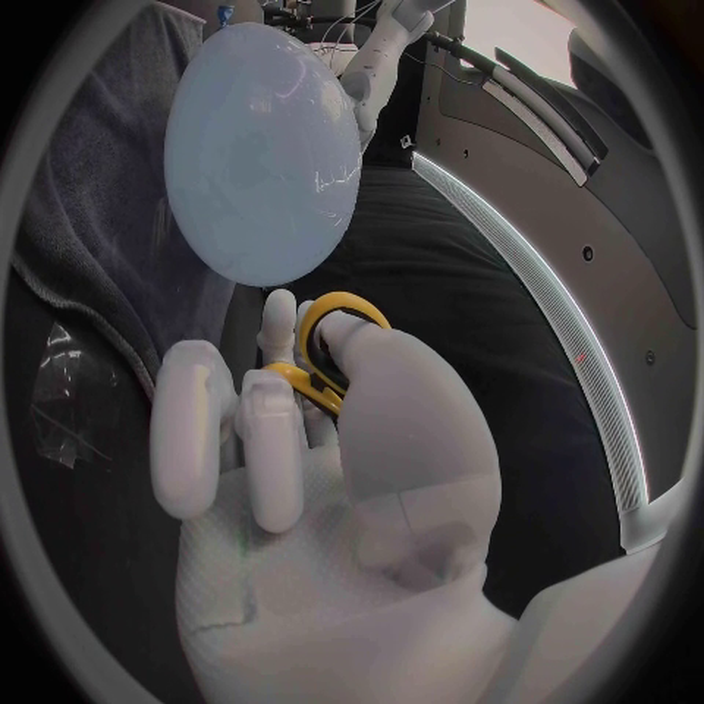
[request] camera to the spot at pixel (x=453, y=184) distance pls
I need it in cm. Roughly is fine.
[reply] 160 cm
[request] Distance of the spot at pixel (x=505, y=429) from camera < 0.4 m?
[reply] no
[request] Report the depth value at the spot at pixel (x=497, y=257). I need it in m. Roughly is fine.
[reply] 1.27 m
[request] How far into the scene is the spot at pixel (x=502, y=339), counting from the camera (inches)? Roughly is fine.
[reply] 34 in
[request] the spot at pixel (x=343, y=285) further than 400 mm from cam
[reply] yes
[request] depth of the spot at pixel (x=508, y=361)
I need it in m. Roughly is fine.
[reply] 0.81 m
